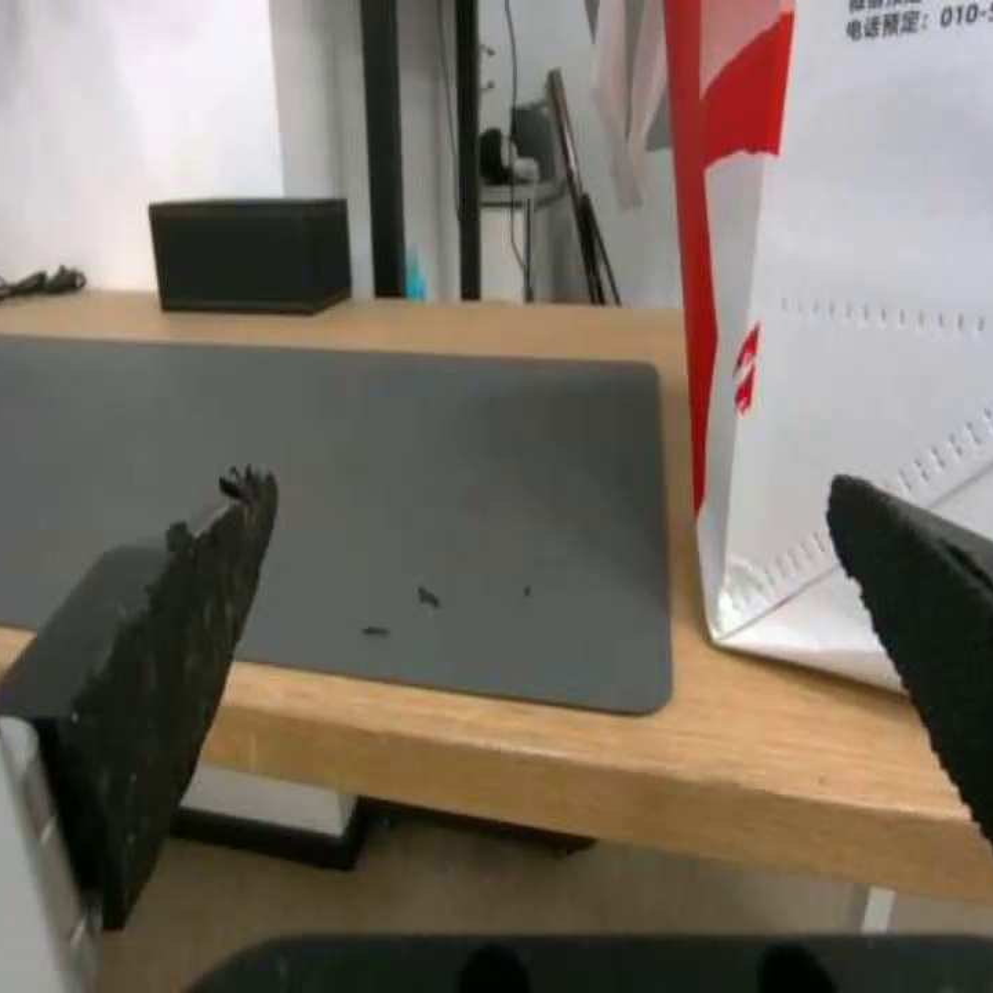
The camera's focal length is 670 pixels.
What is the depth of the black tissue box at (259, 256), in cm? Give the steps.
Real size ≈ 22.8 cm
Opposite edges: (155, 256), (349, 256)
Size in the image = 349 - 155 = 194 px
Depth = focal length * real size / size in the image = 670 * 22.8 / 194 = 78.7 cm
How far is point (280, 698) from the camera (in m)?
0.25
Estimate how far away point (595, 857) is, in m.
1.19
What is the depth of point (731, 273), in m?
0.24
